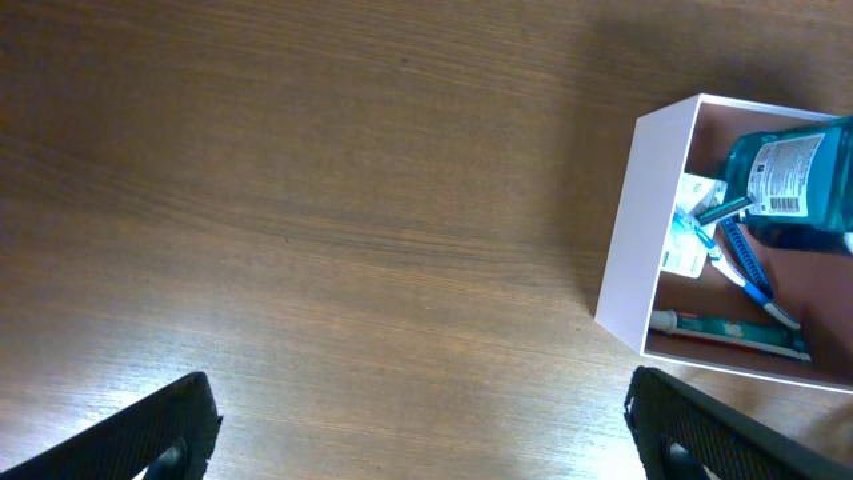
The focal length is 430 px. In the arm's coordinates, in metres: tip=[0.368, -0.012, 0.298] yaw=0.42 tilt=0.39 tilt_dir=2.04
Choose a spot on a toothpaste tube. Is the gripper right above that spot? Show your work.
Toothpaste tube: pixel (732, 328)
Where the gripper would land: (433, 256)
Error right in the image ≈ 0.274 m
Error up in the image ≈ -0.062 m
Image right, in the arm's axes = (cos(yaw), sin(yaw)) = (cos(0.42), sin(0.42)) = (0.913, 0.408)
Image up, in the arm's axes = (-sin(yaw), cos(yaw)) = (-0.408, 0.913)
Move = error right × image right + error up × image up = 0.274 × (0.913, 0.408) + (-0.062) × (-0.408, 0.913) = (0.275, 0.055) m
Target = tip + move = (0.368, -0.012) + (0.275, 0.055) = (0.643, 0.043) m
Length of the move = √(0.275² + 0.055²) = 0.280 m
Lined up (within 0.02 m)? 0.280 ≥ 0.02, so no
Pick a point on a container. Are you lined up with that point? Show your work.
Container: pixel (640, 227)
Where the gripper would land: (433, 256)
Error right in the image ≈ 0.167 m
Error up in the image ≈ 0.031 m
Image right, in the arm's axes = (cos(yaw), sin(yaw)) = (cos(0.42), sin(0.42)) = (0.913, 0.408)
Image up, in the arm's axes = (-sin(yaw), cos(yaw)) = (-0.408, 0.913)
Move = error right × image right + error up × image up = 0.167 × (0.913, 0.408) + 0.031 × (-0.408, 0.913) = (0.140, 0.096) m
Target = tip + move = (0.368, -0.012) + (0.140, 0.096) = (0.508, 0.084) m
Length of the move = √(0.140² + 0.096²) = 0.170 m
Lined up (within 0.02 m)? 0.170 ≥ 0.02, so no
